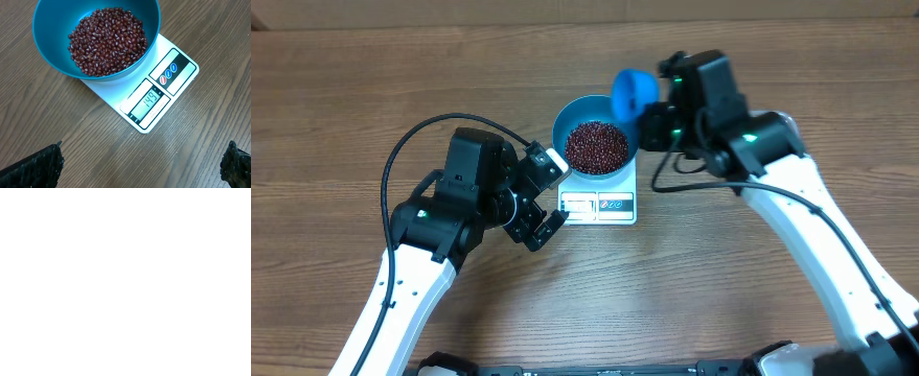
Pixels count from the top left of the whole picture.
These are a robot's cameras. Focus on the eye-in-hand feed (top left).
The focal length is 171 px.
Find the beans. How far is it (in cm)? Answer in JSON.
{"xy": [108, 40], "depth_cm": 26.2}
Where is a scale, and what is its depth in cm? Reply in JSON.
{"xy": [111, 97], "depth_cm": 27.8}
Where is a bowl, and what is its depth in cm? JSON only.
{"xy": [46, 31], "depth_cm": 23.7}
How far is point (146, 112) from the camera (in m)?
0.277
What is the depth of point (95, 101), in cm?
29.9
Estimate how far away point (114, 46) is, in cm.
25.9
